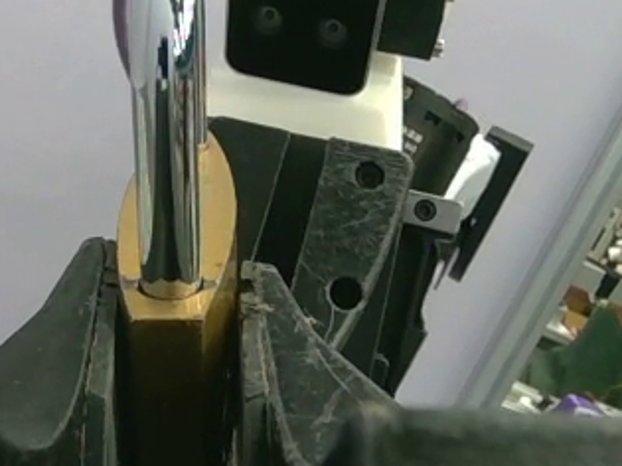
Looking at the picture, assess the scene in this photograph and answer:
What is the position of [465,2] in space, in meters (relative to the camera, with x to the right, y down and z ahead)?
(0.137, -0.207, 0.774)

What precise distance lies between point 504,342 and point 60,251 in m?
0.436

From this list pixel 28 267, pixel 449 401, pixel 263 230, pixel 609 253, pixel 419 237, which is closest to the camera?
pixel 263 230

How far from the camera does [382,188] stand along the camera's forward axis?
21.3 cm

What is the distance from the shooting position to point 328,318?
7.80 inches

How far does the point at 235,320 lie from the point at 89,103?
688mm

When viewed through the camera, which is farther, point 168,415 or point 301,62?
point 301,62

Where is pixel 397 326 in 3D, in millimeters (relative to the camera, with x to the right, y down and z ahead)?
(22, 25, 234)

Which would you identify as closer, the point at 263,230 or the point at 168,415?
the point at 168,415

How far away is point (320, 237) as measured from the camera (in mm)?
206

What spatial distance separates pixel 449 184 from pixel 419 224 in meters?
0.084

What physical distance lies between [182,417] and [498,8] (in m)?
0.732

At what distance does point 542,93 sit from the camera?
0.805 meters

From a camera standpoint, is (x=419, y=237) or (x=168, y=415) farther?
(x=419, y=237)

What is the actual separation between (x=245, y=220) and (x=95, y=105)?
59.3cm

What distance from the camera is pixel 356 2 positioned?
0.224 meters

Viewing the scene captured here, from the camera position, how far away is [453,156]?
30.9 cm

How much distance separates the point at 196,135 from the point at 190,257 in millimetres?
15

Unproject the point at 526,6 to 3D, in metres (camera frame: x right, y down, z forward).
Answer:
(0.191, -0.204, 0.781)

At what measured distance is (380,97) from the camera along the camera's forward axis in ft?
0.807

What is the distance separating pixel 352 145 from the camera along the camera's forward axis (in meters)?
0.217

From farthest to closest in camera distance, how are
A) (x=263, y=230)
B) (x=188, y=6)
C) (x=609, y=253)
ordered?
1. (x=609, y=253)
2. (x=263, y=230)
3. (x=188, y=6)

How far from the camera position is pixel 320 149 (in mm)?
222
